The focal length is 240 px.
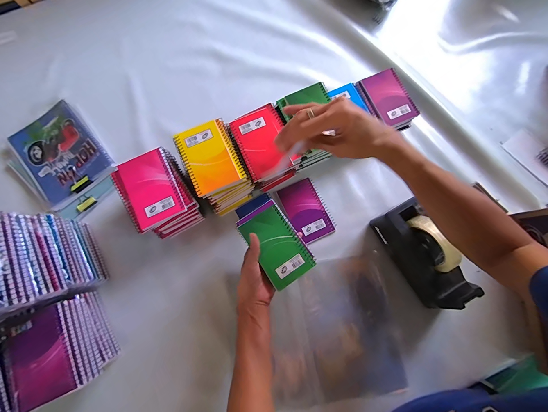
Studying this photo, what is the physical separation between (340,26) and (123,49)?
0.568 m

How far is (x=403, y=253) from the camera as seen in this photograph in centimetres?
45.7

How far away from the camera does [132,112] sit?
0.586 meters

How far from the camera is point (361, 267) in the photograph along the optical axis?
1.672ft

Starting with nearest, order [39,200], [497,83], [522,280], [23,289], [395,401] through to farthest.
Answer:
1. [522,280]
2. [23,289]
3. [395,401]
4. [39,200]
5. [497,83]

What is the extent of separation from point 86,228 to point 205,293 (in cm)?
28.6

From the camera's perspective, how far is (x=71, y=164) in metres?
0.537

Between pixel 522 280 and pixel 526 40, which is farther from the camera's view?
pixel 526 40

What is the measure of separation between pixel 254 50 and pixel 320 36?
0.579 feet

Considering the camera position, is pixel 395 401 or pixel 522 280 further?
pixel 395 401

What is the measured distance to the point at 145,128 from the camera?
22.60 inches

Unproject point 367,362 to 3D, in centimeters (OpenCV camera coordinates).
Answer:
(18.0, 30.2, 46.7)

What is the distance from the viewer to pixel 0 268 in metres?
0.302

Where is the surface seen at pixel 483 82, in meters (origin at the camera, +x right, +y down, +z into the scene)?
(0.534, -0.315, 0.617)

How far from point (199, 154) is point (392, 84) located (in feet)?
1.512

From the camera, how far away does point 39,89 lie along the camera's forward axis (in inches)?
23.80

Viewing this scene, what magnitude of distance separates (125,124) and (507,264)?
74.4 cm

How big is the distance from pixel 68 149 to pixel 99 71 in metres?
0.228

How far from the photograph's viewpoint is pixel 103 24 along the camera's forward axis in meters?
0.662

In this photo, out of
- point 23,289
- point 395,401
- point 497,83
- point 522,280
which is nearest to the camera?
point 522,280

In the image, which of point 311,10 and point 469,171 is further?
point 311,10

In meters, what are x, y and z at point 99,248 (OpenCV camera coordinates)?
(-0.369, 0.090, 0.511)

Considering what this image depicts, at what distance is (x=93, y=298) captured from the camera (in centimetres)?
46.9
